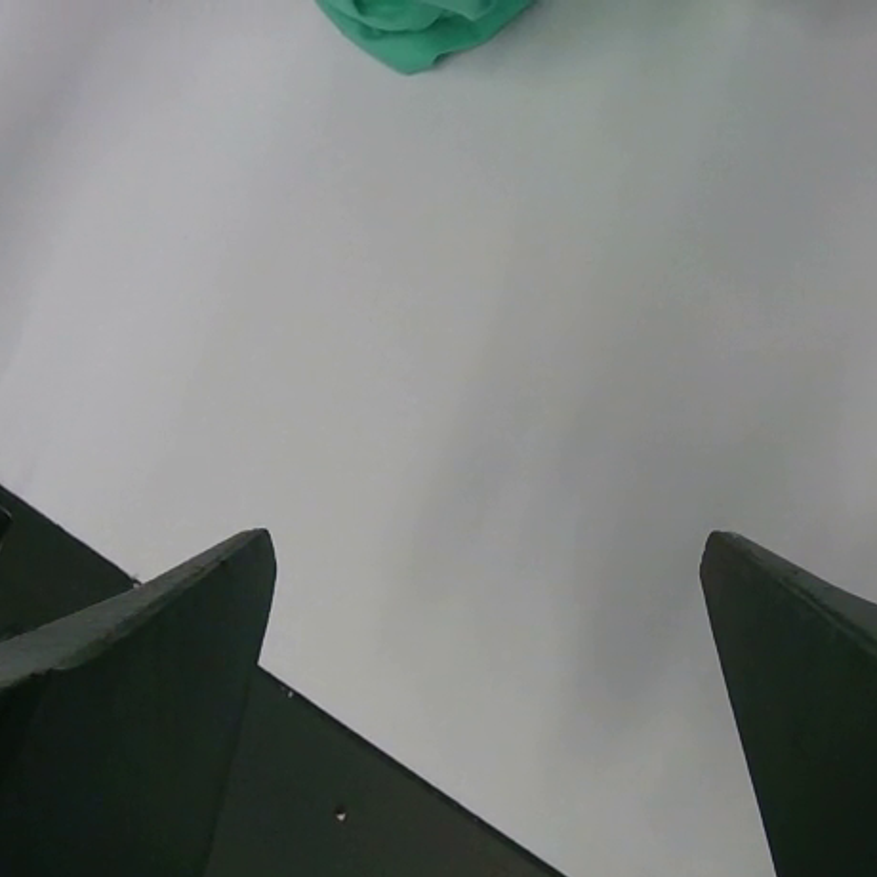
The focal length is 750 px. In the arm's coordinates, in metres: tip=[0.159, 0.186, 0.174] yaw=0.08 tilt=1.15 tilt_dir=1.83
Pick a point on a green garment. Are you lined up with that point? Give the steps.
Green garment: pixel (405, 33)
Spot straight below the gripper: (645, 589)
Error right in the image: about -0.096 m
Error up in the image: about 0.269 m
Image right, in the arm's axes = (cos(yaw), sin(yaw)) = (cos(0.08), sin(0.08)) = (0.997, 0.080)
Image up, in the arm's axes = (-sin(yaw), cos(yaw)) = (-0.080, 0.997)
Move = error right * image right + error up * image up = -0.096 * (0.997, 0.080) + 0.269 * (-0.080, 0.997) = (-0.117, 0.261) m
Target = tip + move = (0.159, 0.186) + (-0.117, 0.261) = (0.042, 0.447) m
Length of the move = sqrt((-0.117)^2 + 0.261^2) = 0.286 m
Lined up (within 0.02 m)? 0.286 >= 0.02, so no
